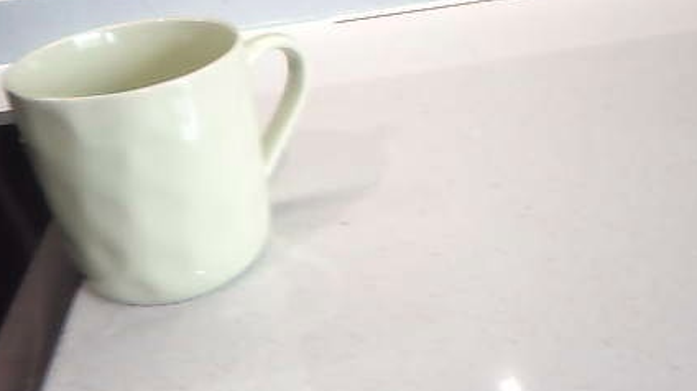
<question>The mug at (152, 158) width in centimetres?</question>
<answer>roughly 11.5 centimeters</answer>
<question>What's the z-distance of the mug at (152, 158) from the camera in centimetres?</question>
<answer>roughly 26.1 centimeters</answer>
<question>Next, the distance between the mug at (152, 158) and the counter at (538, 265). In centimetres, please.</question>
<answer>roughly 15.0 centimeters</answer>
